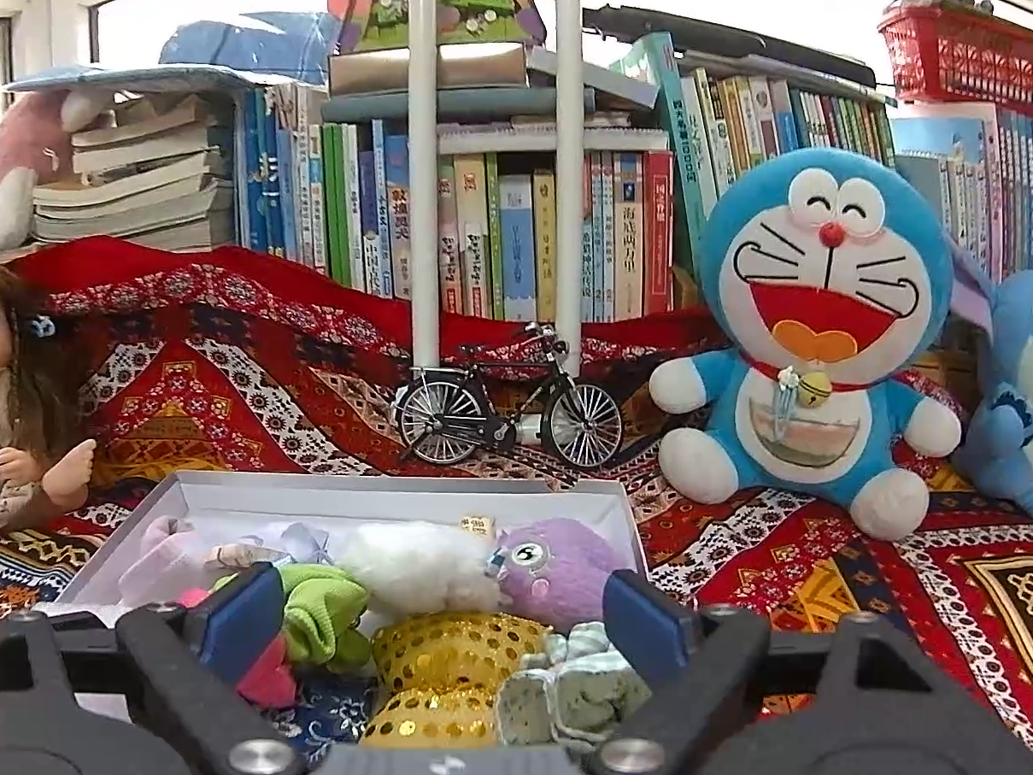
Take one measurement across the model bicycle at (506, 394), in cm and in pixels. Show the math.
True size ≈ 15.9 cm
Edge pixels: (402, 391), (612, 398)
Size in pixels = √((612 - 402)² + (398 - 391)²) = 210 px
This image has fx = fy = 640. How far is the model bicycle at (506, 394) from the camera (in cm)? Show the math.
Depth = focal length × true size / size in pixels = 640 × 15.9 / 210 = 48.5 cm
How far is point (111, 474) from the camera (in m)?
0.468
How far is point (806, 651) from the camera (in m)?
0.079
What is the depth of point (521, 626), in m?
0.276
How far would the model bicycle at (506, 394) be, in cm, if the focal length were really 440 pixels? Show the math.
Depth = focal length × true size / size in pixels = 440 × 15.9 / 210 = 33.3 cm
